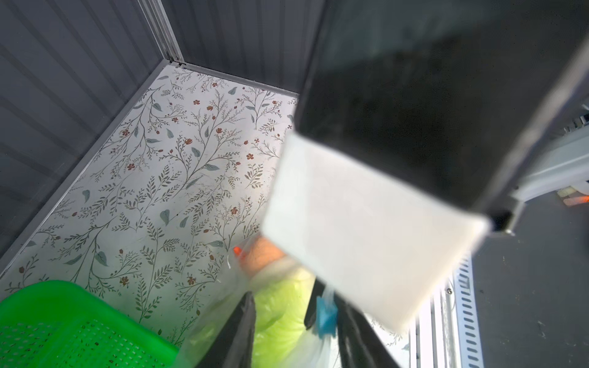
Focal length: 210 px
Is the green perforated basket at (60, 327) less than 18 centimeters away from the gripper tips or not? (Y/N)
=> N
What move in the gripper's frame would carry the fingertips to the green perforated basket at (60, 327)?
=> left 35.5 centimeters / down 23.6 centimeters / forward 13.3 centimeters
